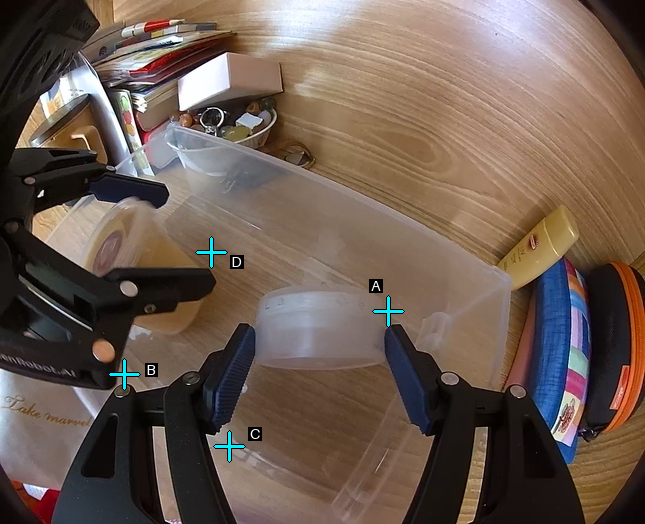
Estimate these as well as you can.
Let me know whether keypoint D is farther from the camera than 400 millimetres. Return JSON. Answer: {"value": false}
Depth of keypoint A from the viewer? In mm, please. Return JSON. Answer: {"value_mm": 172}
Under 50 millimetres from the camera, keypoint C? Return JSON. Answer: {"value": false}
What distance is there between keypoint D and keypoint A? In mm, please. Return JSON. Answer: {"value_mm": 141}
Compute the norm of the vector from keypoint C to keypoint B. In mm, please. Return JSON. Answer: {"value_mm": 90}
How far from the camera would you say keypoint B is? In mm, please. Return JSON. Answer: {"value_mm": 125}
